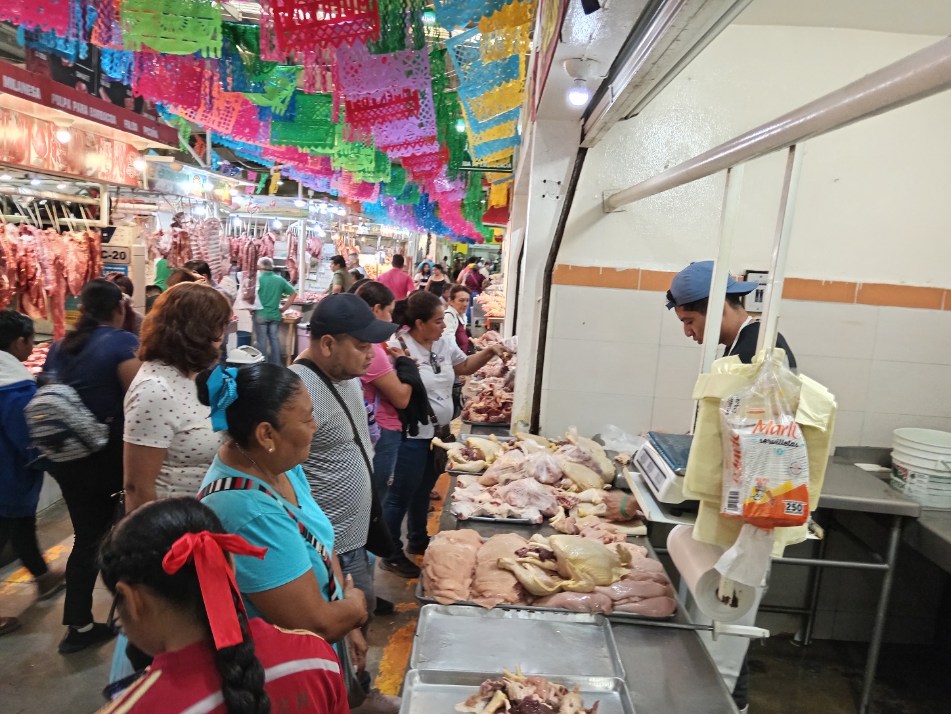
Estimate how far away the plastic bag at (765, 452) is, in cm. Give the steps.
Edge pixels: (769, 353), (770, 529)
Actual span: about 30.2 cm
Span in the image = sqrt((770 - 769)^2 + (529 - 353)^2) = 176 px
Focal length: about 740 px
Distance = focal length * actual span / span in the image = 740 * 30.2 / 176 = 127.0 cm
